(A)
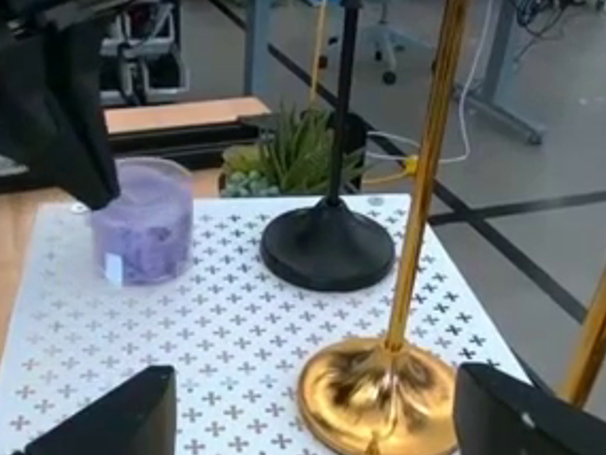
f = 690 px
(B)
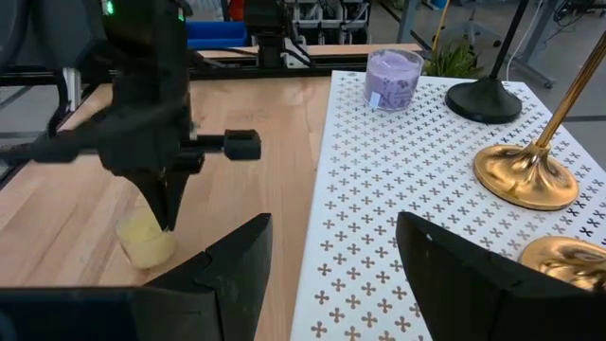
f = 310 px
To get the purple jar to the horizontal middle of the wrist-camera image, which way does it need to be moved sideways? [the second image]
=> left
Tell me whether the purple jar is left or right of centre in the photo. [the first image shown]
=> left
